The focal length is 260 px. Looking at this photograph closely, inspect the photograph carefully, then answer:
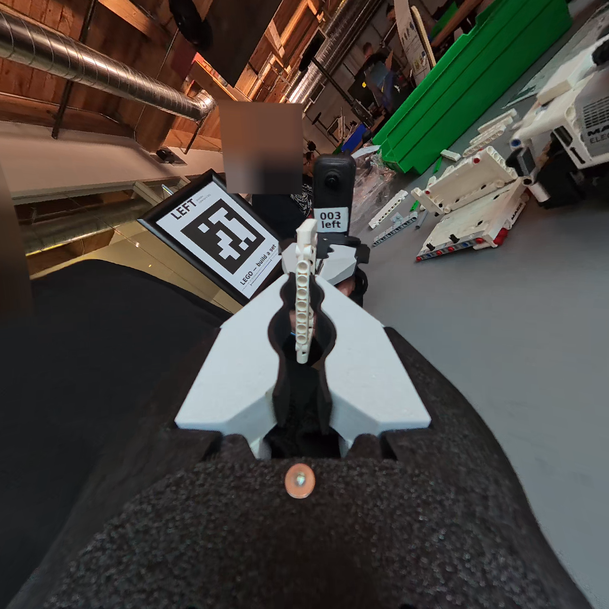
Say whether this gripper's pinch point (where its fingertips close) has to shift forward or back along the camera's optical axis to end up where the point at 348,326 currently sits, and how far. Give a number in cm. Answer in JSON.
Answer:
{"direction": "back", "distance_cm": 5.6}

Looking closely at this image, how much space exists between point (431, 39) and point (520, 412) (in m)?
5.318

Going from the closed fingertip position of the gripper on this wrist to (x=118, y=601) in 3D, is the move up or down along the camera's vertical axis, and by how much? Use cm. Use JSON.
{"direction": "down", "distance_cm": 5.8}

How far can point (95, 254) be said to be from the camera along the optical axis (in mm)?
3385

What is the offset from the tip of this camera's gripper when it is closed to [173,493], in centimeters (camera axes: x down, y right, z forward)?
(5.1, -2.4, -10.4)

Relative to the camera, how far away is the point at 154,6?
2.906 metres

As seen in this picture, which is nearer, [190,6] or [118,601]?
[118,601]

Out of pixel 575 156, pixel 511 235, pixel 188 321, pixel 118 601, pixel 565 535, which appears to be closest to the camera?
pixel 118 601

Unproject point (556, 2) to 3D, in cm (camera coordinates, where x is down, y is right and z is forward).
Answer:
(-43.0, 35.8, 36.3)

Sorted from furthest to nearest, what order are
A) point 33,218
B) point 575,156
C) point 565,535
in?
1. point 33,218
2. point 575,156
3. point 565,535

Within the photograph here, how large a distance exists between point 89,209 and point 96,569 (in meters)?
4.189

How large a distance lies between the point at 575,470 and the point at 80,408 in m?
0.314

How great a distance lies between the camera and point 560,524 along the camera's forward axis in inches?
3.93

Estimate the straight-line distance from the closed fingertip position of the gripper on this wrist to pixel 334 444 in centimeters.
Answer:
14.3

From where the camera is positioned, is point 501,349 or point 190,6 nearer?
point 501,349

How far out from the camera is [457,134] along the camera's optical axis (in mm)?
455

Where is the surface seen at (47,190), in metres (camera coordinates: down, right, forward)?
(-0.910, -2.053, 2.038)

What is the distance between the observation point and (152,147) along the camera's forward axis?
12.134 feet

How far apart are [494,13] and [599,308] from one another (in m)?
0.503

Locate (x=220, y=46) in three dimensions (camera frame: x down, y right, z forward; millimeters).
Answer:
(-3170, -1033, 3135)

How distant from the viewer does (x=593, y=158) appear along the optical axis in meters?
0.144

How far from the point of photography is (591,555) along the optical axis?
0.090 metres

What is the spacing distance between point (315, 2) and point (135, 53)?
3807 millimetres

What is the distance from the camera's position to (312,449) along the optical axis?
20.6 cm

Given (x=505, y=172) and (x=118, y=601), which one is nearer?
(x=118, y=601)

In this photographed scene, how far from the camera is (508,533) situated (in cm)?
4.6

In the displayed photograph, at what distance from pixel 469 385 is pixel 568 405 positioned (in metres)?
0.047
